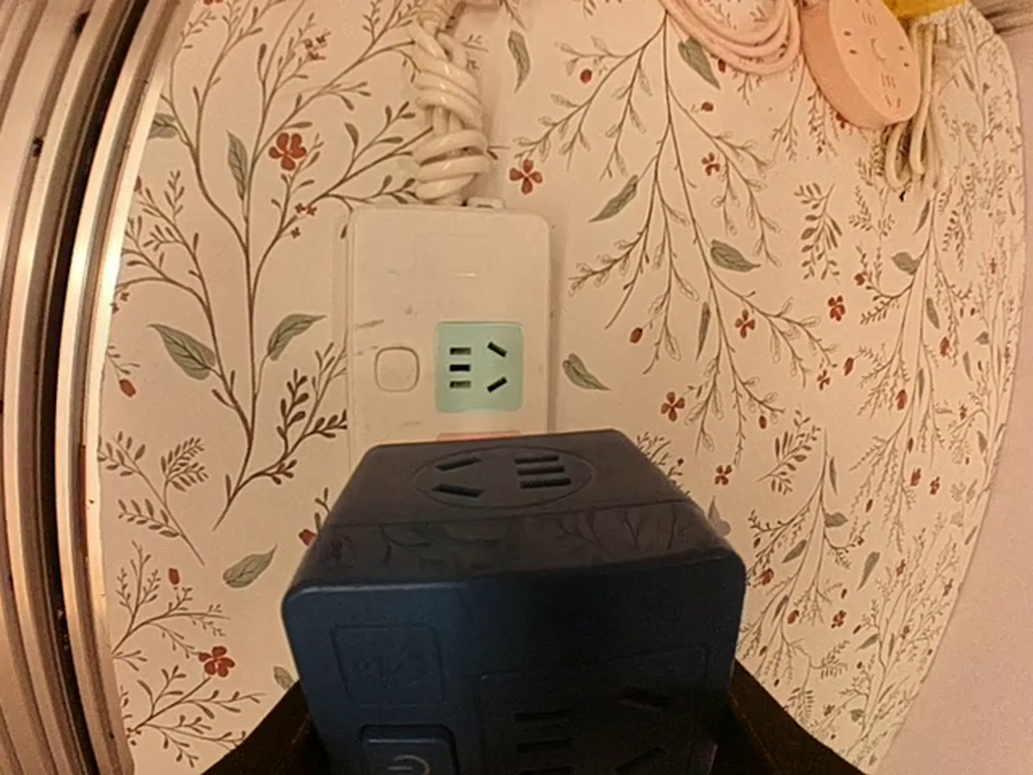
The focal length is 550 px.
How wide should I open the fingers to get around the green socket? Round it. 0.03 meters
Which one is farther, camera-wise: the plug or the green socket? the green socket
